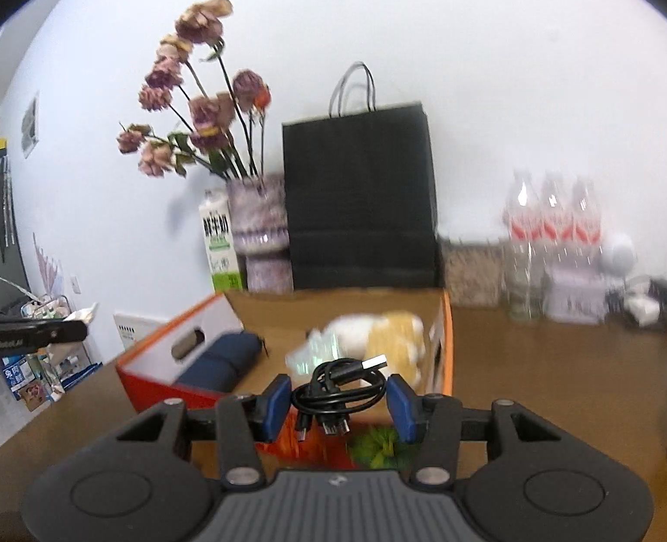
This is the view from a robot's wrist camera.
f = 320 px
Checking: how far is the spot at pixel [324, 133] from the open red-orange cardboard box near [165, 361]? [centimeters]
Answer: 41.8 centimetres.
Determine whether the spot at pixel [324, 133] is positioned farther from the camera than the open red-orange cardboard box near [165, 361]. Reply YES or NO.
Answer: YES.
Can you measure the spot at pixel [520, 300] to the spot at pixel [281, 184]? [centimeters]
Answer: 46.2 centimetres.
camera to the spot at pixel [520, 300] distance pls
[centimeters]
Answer: 42.9 centimetres.
